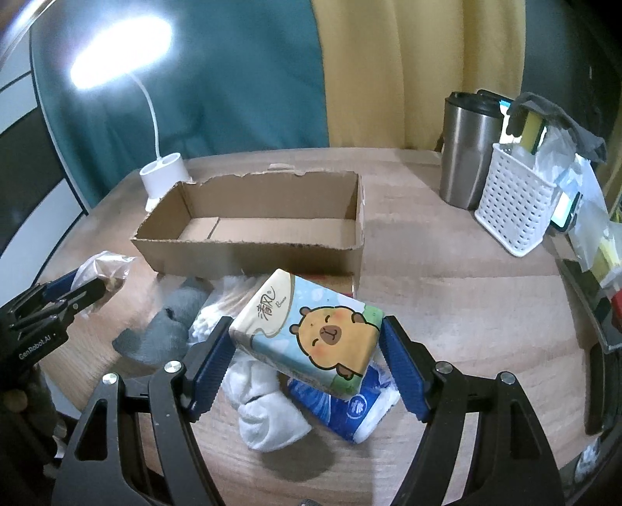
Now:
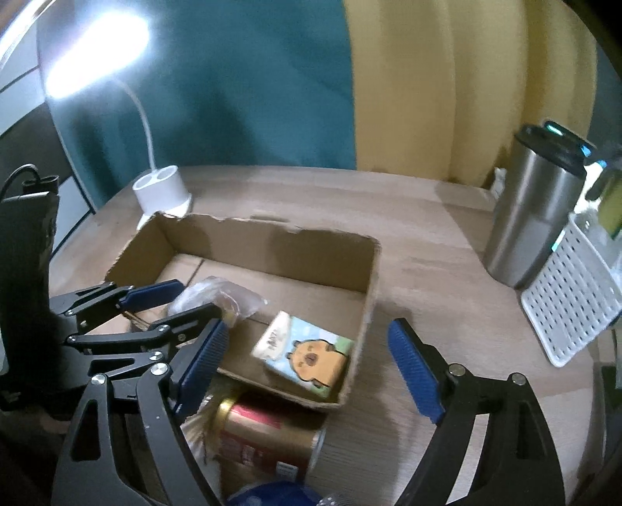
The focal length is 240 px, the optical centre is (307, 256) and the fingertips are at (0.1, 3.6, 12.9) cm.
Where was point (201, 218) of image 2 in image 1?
[224, 178]
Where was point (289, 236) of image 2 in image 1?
[296, 179]
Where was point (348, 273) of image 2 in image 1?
[340, 203]
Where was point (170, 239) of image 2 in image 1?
[188, 205]
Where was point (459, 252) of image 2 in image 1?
[420, 190]
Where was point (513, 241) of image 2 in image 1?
[458, 172]
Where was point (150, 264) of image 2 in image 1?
[172, 226]
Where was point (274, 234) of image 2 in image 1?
[284, 180]
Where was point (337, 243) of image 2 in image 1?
[331, 179]
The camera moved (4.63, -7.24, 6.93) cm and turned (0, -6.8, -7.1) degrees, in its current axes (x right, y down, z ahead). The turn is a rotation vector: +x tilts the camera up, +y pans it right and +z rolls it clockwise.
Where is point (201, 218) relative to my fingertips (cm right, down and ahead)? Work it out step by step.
In image 1: (224, 178)
Lens distortion: small
Corrected for the turn = (224, 178) rotated by (0, 6.8, 7.1) degrees = (265, 173)
Parallax in x = 265 - 201 = 64 px
Pixels from centre = 265 - 307 = -42 px
Depth = (focal length * move right - pixels from centre * move ahead) / parallax = (240 * 4.63 - (-42) * 6.93) / 64 = (1111.2 - (-291.06)) / 64 = 1402.26 / 64 = 21.9 cm
Right of the camera ~ -10.4 cm
Down from the camera ~ -3.7 cm
Offset = (right, down, depth) - fingertips = (-10.4, -3.7, 21.9) - (0.1, 3.6, 12.9) = (-10.5, -7.3, 9.0) cm
Is that point where the fingertips would close? no
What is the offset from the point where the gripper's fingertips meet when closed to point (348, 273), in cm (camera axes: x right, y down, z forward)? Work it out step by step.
In image 1: (340, 203)
Lens distortion: small
Corrected for the turn = (340, 203) rotated by (0, 6.8, 7.1) degrees = (376, 208)
Parallax in y = 208 - 273 = -65 px
Pixels from centre = 208 - 256 = -48 px
Depth = (focal length * move down - pixels from centre * move ahead) / parallax = (240 * (-7.24) - (-48) * 6.93) / (-65) = (-1737.6 - (-332.64)) / (-65) = -1404.96 / (-65) = 21.6 cm
Right of the camera = (x - centre x) * depth / focal length = (348 - 307) * 21.6 / 240 = 3.7 cm
Down from the camera = (y - centre y) * depth / focal length = (273 - 256) * 21.6 / 240 = 1.5 cm
Offset = (right, down, depth) - fingertips = (3.7, 1.5, 21.6) - (0.1, 3.6, 12.9) = (3.6, -2.1, 8.7) cm
Is that point where the fingertips would close? no
